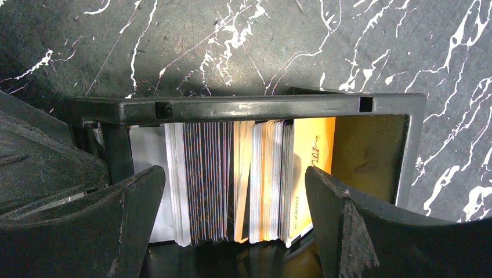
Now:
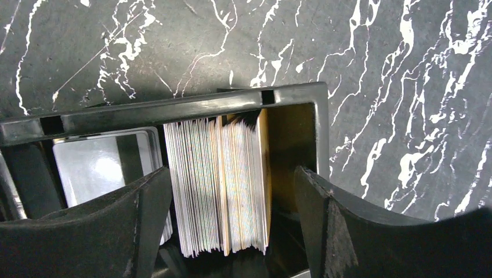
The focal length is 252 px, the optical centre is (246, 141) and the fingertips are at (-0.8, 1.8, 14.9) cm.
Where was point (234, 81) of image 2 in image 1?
[323, 84]
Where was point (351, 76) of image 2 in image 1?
[438, 95]
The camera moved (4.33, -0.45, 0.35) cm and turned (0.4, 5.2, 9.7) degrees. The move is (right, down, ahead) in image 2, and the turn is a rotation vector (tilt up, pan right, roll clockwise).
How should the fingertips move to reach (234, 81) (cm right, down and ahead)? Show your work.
In image 1: (323, 84)
Lens distortion: small
Without the rotation = (323, 84) rotated by (-0.4, -5.2, -9.7) degrees = (288, 77)
Parallax in x = 288 - 234 = 54 px
Pixels from centre = 288 - 246 = 42 px
Depth = (focal length × move right - pixels from centre × move ahead) / parallax = (252 × 4.33 - 42 × 0.35) / 54 = (1091.16 - 14.7) / 54 = 1076.46 / 54 = 19.9 cm
Right of the camera = (x - centre x) × depth / focal length = (234 - 246) × 19.9 / 252 = -0.9 cm
Down from the camera = (y - centre y) × depth / focal length = (81 - 141) × 19.9 / 252 = -4.7 cm
Offset = (right, down, depth) - fingertips = (-0.9, -4.7, 19.9) - (-0.8, 1.8, 14.9) = (-0.1, -6.5, 5.0) cm
Between the fingers? no
